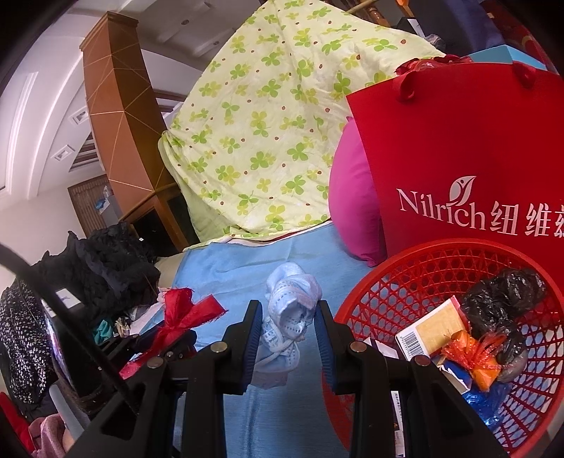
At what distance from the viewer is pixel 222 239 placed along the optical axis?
0.867 m

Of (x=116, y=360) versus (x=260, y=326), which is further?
(x=116, y=360)

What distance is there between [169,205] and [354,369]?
1243 millimetres

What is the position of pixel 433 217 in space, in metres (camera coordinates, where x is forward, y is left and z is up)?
(0.206, -0.174, 0.035)

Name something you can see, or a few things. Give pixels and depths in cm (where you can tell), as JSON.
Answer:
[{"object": "red Nilrich paper bag", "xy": [458, 147]}, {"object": "red mesh basket", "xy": [440, 248]}, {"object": "black plastic bag", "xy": [501, 299]}, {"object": "yellow box", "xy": [433, 326], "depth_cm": 16.9}, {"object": "bow", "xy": [179, 315], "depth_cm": 20.7}, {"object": "crumpled light blue cloth", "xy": [288, 299], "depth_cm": 10.4}]

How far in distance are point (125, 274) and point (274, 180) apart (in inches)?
30.99

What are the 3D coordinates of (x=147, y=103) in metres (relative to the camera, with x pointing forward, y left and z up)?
(0.976, 0.912, 0.961)

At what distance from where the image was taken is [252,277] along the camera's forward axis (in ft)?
2.037

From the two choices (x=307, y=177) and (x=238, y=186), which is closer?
(x=307, y=177)

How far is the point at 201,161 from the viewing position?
1046 millimetres

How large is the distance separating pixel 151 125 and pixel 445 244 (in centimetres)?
152.0

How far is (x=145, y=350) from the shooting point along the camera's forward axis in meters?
0.174

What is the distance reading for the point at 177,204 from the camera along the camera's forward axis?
114.0 centimetres

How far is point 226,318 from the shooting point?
0.485m

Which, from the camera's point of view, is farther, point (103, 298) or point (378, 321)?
point (103, 298)

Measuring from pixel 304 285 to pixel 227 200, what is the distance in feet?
3.175

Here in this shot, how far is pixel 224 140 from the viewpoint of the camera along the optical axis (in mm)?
997

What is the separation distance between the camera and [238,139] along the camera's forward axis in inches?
38.67
